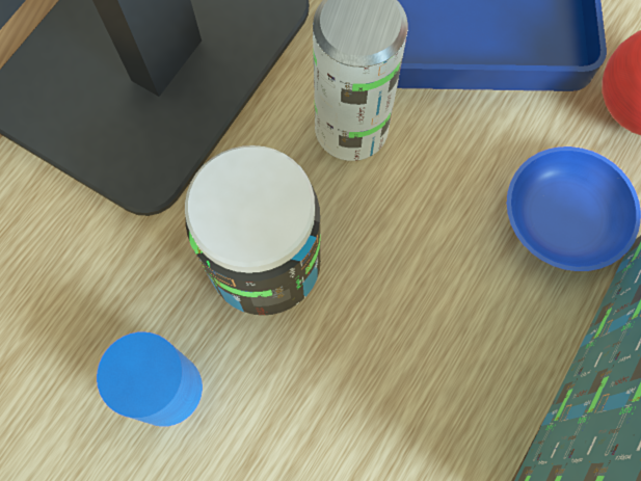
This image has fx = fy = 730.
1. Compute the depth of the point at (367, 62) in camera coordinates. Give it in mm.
about 397 millimetres
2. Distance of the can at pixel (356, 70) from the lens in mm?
about 402 millimetres
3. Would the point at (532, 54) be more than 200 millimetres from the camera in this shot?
yes
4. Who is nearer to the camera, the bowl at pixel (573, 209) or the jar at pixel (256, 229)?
the jar
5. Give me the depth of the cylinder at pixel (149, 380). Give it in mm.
about 402 millimetres
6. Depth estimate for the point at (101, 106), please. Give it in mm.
about 525 millimetres
